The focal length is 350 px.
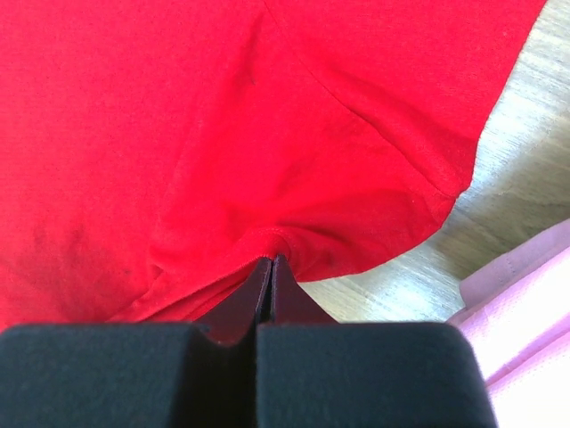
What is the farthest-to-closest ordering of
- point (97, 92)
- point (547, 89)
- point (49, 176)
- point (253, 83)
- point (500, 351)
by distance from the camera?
point (49, 176), point (97, 92), point (253, 83), point (547, 89), point (500, 351)

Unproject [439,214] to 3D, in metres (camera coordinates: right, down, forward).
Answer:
(0.083, -0.001, 0.190)

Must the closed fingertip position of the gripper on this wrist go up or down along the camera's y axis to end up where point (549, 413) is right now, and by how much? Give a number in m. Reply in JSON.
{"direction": "down", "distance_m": 0.051}

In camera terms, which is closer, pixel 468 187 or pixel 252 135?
pixel 468 187

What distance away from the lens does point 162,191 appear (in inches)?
9.60

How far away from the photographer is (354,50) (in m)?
0.188

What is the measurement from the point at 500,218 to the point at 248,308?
0.162 metres

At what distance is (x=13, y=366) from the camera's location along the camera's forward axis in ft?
0.104

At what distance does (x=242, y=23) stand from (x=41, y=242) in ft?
0.798

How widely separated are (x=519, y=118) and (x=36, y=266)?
1.212 ft

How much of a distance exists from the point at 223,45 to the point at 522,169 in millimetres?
181

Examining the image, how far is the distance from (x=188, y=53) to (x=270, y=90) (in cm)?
6.1

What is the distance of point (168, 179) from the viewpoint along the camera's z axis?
0.240 metres

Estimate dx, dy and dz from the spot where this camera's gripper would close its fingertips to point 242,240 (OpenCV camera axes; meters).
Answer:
(-0.021, -0.005, 0.060)

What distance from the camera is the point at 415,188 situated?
0.622ft

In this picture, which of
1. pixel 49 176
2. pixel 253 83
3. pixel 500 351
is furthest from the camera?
pixel 49 176

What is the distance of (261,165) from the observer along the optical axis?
21.3cm

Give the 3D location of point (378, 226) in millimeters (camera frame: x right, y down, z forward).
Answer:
(50, 6, 192)

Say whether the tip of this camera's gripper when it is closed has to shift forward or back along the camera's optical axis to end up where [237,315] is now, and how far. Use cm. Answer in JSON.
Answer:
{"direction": "back", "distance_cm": 6.4}

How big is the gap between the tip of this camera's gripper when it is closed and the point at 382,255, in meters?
0.078

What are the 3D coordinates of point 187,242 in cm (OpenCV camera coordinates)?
(-6.4, 1.7, 22.5)

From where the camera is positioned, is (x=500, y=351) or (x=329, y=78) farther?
(x=329, y=78)

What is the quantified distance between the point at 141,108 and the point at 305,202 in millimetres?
132

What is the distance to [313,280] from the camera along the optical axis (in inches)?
7.94

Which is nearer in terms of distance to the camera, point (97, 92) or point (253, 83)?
point (253, 83)

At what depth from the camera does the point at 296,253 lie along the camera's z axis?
0.184 m

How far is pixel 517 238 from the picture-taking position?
0.188 metres
